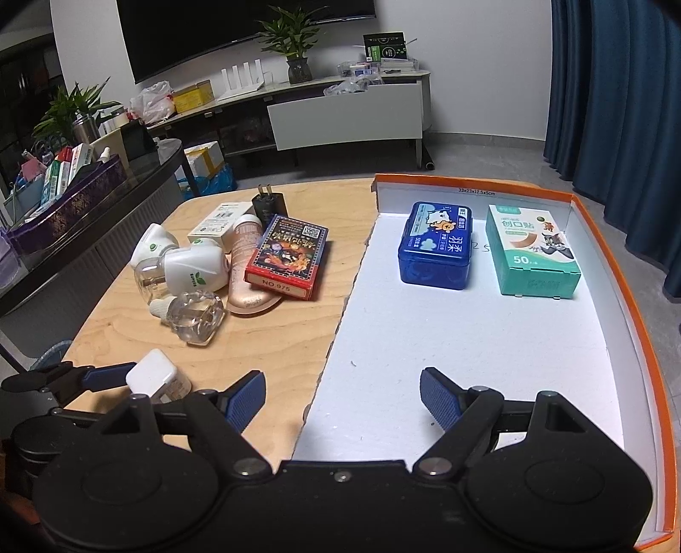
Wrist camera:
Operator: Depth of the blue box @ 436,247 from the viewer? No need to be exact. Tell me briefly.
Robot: The camera is 0.24 m from the blue box @ 436,247.
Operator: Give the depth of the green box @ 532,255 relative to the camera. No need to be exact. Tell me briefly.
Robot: It's 0.23 m away.
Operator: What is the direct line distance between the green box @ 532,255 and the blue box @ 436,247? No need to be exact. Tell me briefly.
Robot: Just about 0.08 m.
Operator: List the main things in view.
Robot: Gripper, table, white tray, blue container, green and white box, red card box, pink bottle, white plastic items, black plug, plants, cabinet, curtain.
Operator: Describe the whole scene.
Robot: A wooden table in a room holds a cluster of small boxes, bottles and white plastic items, next to a white cardboard tray containing a blue container and a green and white box. Behind it are a long cabinet with plants and other items, a dark wall-mounted screen and a blue curtain. The dark jaws of a gripper fill the bottom of the view.
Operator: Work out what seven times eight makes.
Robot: Seven times eight makes fifty-six.
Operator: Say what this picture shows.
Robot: A black gripper faces a wooden table holding small household items, with a shallow white tray edged in orange on the right.
